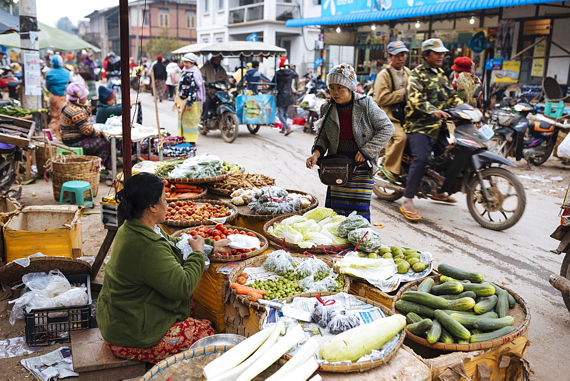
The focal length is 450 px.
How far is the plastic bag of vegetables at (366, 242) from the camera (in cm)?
364.5
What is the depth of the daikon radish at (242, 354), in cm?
212.9
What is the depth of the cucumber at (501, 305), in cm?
284.6
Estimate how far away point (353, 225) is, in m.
3.84
